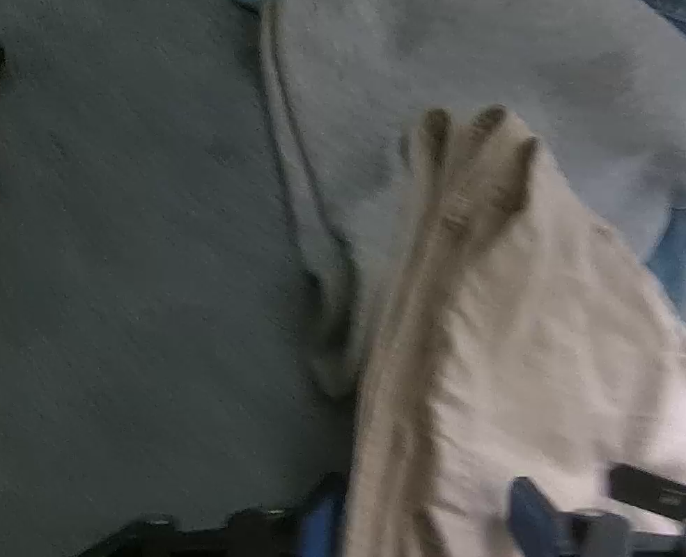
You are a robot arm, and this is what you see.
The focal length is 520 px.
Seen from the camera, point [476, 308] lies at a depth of 6 in.
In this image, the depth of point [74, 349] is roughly 5 in.
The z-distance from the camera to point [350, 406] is 6 in.
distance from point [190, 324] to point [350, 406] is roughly 2 in
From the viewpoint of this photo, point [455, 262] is 6 in away.
